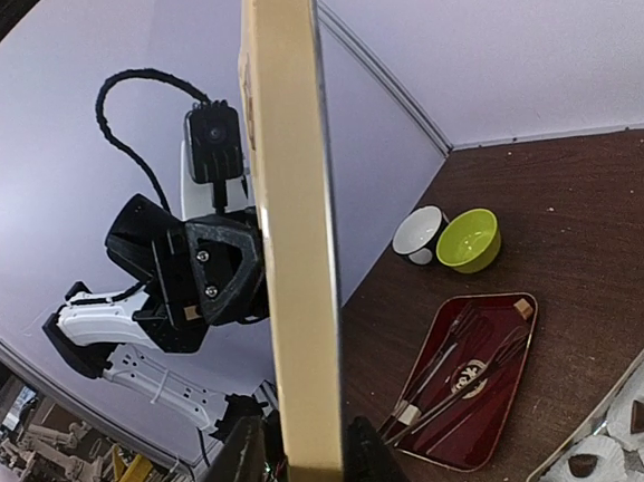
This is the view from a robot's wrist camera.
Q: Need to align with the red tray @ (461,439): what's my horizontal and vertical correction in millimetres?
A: right by 195 millimetres, then down by 293 millimetres
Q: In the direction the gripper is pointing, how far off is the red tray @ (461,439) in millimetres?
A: 183 millimetres
